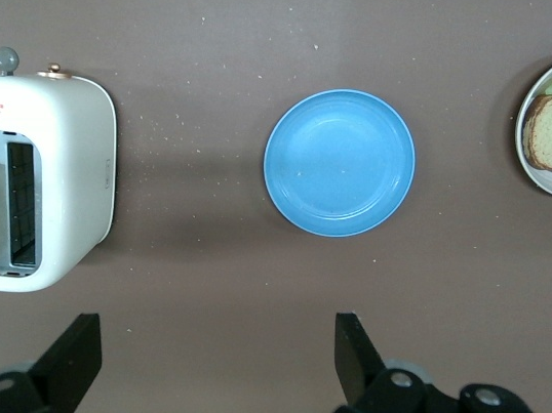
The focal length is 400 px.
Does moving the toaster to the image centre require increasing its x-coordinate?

yes

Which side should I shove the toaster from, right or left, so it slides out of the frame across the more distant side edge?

left

